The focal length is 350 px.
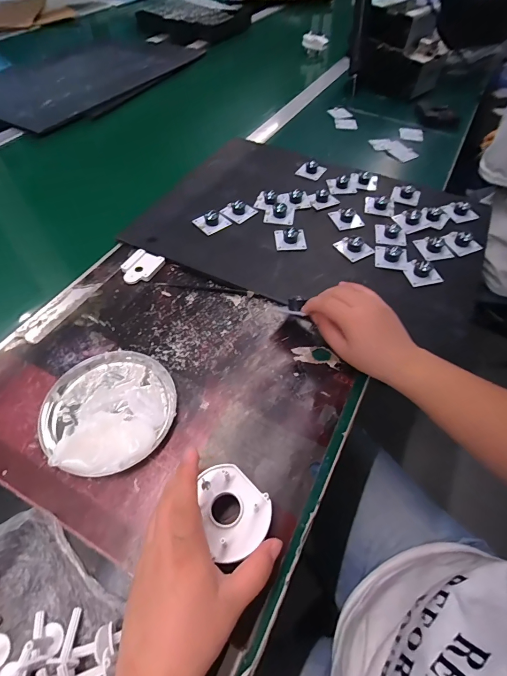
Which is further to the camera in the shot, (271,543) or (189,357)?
(189,357)

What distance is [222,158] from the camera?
2.089ft

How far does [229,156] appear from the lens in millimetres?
637

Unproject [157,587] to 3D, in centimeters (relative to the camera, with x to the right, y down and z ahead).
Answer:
(-6.1, 16.0, 22.2)

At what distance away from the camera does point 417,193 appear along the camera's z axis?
0.569 m

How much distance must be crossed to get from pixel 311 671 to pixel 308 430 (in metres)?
0.284

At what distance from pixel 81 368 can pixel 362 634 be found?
39.4 cm

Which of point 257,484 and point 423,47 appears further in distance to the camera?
point 423,47

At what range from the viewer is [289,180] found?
600 mm

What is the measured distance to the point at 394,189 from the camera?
1.935ft

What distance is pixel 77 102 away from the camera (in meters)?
0.764

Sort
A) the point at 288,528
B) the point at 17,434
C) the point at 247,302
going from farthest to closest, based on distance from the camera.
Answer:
the point at 247,302, the point at 17,434, the point at 288,528

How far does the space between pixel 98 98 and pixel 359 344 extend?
2.777ft

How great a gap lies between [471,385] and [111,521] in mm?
360

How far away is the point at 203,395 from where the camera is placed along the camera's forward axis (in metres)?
0.368

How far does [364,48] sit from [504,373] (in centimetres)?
108.2

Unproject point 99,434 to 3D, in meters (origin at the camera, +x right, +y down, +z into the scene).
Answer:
(-0.140, 0.088, 0.315)

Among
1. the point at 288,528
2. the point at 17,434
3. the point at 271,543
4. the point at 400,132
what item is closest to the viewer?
the point at 271,543

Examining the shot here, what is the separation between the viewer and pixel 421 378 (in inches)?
13.81

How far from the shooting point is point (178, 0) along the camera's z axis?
3.820 feet

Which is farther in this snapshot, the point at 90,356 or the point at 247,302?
the point at 247,302

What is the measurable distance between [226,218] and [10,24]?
4.193 feet

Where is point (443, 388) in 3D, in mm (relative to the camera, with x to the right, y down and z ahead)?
(191, 51, 348)
